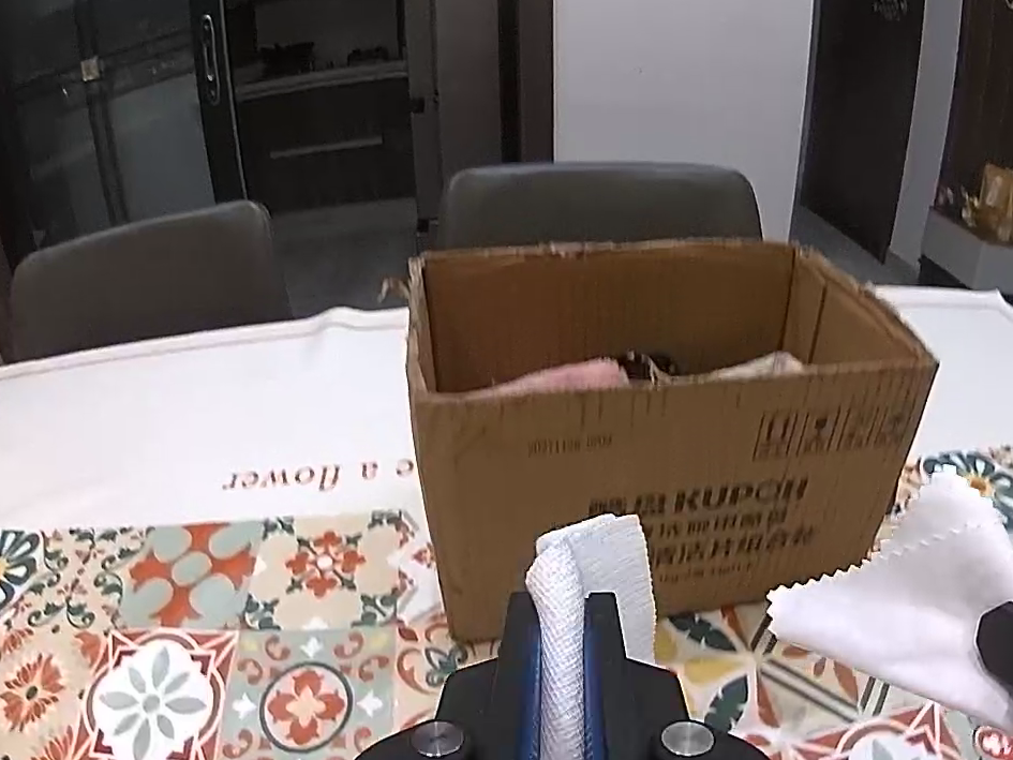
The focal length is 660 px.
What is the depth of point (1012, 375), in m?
0.55
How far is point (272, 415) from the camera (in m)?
0.50
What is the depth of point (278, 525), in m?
0.40
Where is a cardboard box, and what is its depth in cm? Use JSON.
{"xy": [755, 487], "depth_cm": 28.4}
